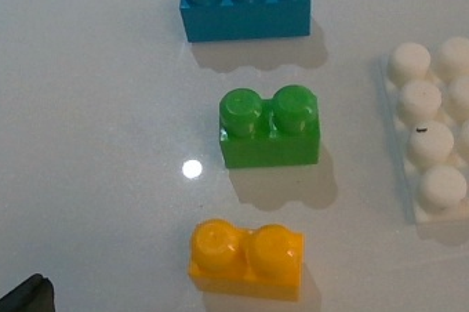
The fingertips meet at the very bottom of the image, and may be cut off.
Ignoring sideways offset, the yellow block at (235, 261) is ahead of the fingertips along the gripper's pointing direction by 15.9 cm.
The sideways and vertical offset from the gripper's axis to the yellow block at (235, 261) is 0.4 cm left and 11.7 cm down.
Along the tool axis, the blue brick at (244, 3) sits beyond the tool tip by 32.5 cm.
